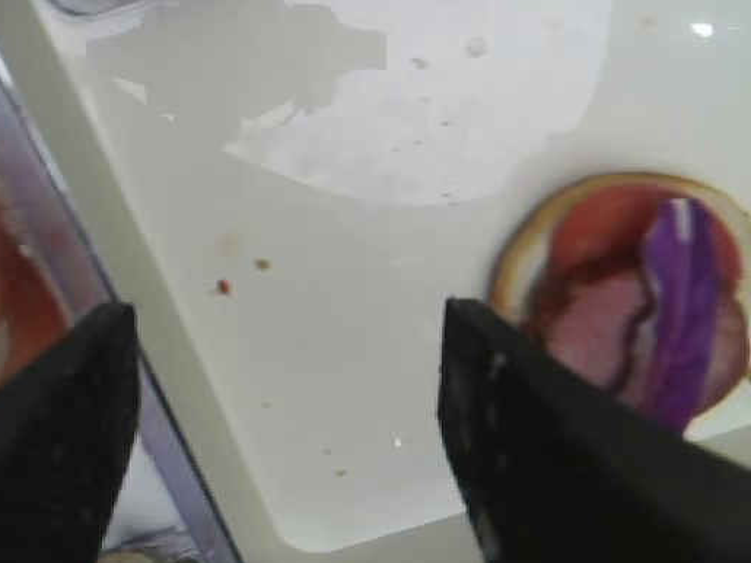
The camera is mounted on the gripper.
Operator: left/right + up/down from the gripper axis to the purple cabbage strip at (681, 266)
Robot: right 10.9 cm, then down 2.3 cm
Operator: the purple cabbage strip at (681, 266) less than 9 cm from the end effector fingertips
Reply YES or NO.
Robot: NO
